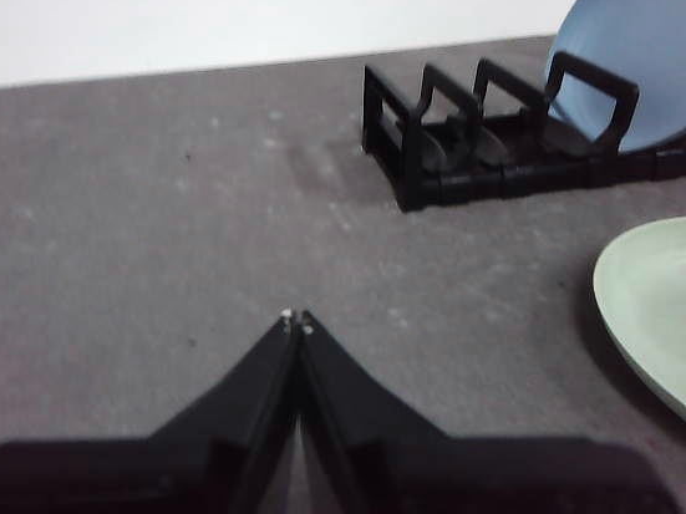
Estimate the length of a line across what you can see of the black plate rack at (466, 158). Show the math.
Real size: about 8.8 cm
Edges: (519, 78), (527, 193)
Apparent size = sqrt((527 - 519)^2 + (193 - 78)^2) = 115 px
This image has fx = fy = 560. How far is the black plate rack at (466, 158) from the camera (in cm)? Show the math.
Distance = focal length * real size / apparent size = 560 * 8.8 / 115 = 42.9 cm
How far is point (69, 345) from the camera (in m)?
0.313
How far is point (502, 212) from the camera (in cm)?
41.3
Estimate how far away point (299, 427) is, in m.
0.127
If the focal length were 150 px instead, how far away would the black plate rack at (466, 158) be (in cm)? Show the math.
Distance = focal length * real size / apparent size = 150 * 8.8 / 115 = 11.5 cm
